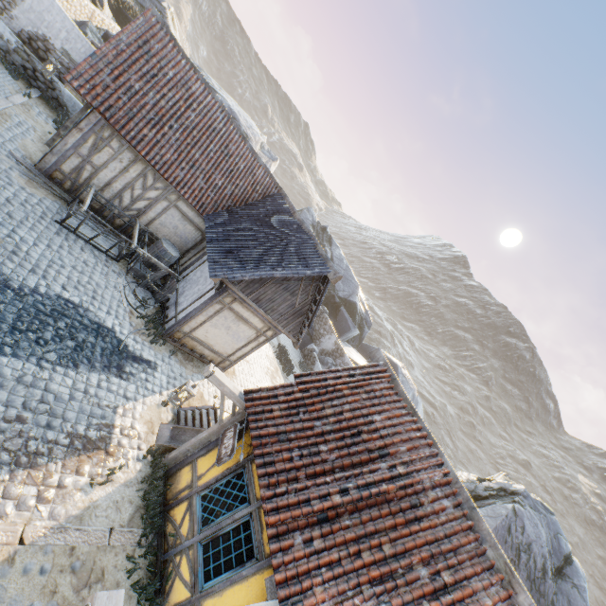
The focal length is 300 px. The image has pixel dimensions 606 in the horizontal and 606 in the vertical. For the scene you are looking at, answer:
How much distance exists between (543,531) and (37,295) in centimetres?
1696

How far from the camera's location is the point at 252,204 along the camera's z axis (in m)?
13.7

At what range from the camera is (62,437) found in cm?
593

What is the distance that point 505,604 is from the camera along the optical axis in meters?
4.71

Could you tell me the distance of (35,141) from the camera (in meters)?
10.7

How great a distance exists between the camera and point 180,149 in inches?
438

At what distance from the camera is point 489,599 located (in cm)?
470

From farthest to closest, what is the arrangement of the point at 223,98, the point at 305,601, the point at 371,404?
the point at 223,98, the point at 371,404, the point at 305,601

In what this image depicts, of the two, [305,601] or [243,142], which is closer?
[305,601]

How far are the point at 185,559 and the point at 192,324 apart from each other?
6305 mm

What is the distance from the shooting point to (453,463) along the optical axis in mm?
41406

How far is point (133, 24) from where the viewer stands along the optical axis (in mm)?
9750

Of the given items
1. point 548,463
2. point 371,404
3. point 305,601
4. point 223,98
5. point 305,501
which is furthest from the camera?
point 548,463

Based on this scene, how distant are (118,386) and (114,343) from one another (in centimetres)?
135

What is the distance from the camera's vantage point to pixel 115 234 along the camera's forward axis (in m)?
11.2

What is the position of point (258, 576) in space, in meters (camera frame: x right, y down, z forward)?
(-0.74, 4.51, 5.00)

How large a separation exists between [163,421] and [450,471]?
7.10m

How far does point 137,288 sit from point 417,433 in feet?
32.4

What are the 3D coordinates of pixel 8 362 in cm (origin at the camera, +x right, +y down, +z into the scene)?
(-574, 116, 591)

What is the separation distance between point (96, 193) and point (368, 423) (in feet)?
38.0

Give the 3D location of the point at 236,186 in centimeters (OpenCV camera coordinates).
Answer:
(-292, -511, 1324)

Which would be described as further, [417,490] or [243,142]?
[243,142]

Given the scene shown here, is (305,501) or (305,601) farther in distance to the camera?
(305,501)
